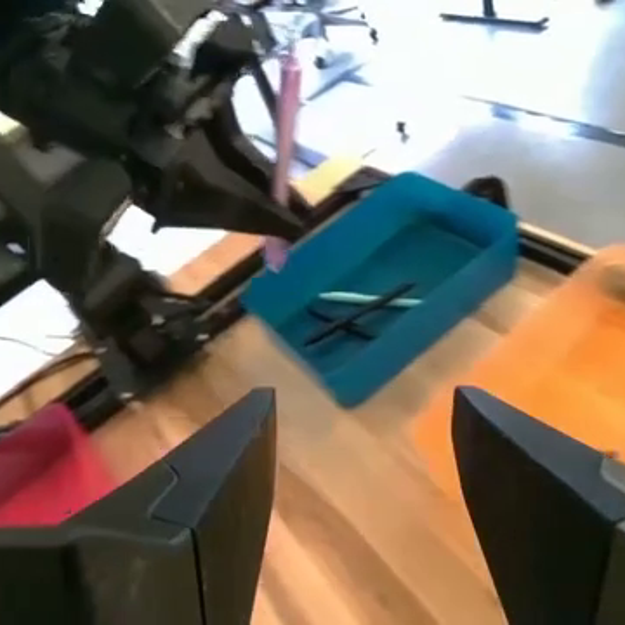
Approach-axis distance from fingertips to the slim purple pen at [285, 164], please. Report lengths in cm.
20.5 cm.
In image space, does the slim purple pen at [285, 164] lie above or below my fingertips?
Above.
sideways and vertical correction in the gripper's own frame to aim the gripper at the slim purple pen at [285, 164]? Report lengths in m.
Left by 0.028 m, then up by 0.025 m.
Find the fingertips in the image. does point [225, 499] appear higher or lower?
Lower.
